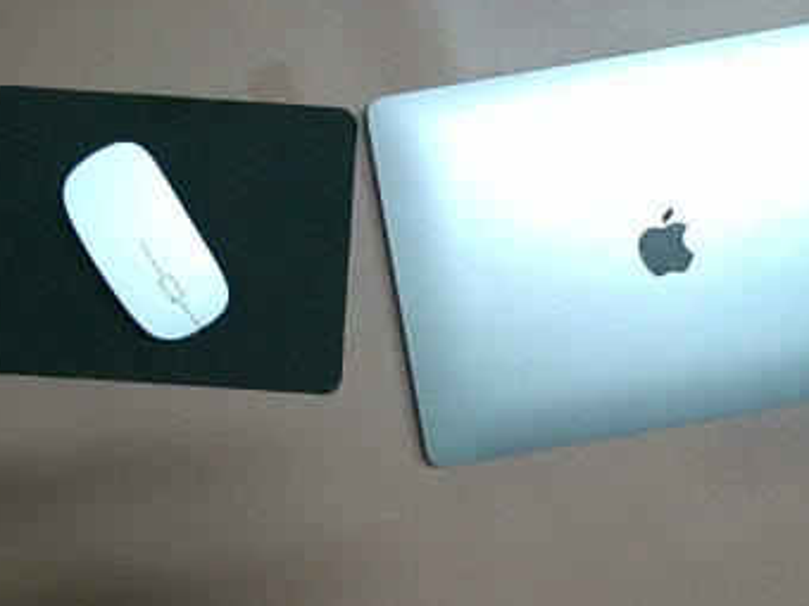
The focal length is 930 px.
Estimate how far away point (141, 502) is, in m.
0.538
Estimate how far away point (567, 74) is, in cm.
50.9
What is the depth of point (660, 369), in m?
0.528
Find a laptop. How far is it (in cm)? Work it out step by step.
Pixel: (657, 238)
Opposite edges: (632, 56), (694, 419)
Apparent size = sqrt((694 - 632)^2 + (419 - 56)^2) = 368 px
True size: about 20.8 cm
Depth = focal length * true size / apparent size = 930 * 20.8 / 368 = 52.6 cm
